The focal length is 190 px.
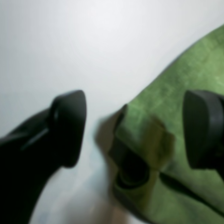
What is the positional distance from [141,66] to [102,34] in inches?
1.47

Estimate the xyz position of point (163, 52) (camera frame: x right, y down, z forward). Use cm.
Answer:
(4.4, -5.0, 15.2)

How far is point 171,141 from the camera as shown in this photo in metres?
0.148

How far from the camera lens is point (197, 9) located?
15.7cm

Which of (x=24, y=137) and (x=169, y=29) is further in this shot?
(x=169, y=29)

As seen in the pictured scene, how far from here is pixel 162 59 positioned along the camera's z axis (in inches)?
5.99

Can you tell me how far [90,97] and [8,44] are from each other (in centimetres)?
5.8

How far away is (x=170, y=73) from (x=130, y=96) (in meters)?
0.040

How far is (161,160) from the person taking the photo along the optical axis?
14.7 cm

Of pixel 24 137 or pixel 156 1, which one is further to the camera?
pixel 156 1

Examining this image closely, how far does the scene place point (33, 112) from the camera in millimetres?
129

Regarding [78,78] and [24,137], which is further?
[78,78]

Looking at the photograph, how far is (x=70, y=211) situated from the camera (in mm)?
142

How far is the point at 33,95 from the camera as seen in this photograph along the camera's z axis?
12.8 cm

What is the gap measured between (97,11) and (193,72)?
3.57 inches

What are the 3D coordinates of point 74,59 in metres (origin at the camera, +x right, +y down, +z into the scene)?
(-0.025, -0.037, 0.133)

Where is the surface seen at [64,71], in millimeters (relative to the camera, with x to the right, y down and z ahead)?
(-32, -28, 132)

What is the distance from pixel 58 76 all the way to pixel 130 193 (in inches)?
4.02

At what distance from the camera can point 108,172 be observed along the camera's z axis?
148mm

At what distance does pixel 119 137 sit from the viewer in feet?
0.461

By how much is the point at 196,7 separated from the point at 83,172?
0.556 ft
